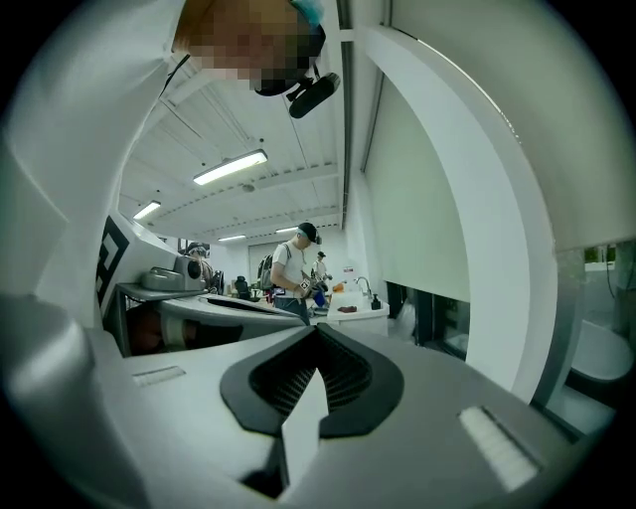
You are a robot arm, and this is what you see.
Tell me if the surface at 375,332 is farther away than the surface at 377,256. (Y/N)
N

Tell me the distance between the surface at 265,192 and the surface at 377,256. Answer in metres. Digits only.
2.58

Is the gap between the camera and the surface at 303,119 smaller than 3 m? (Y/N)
Y

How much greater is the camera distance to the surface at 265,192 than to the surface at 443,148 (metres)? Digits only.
2.66

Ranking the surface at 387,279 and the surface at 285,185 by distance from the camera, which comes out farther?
surface at 285,185

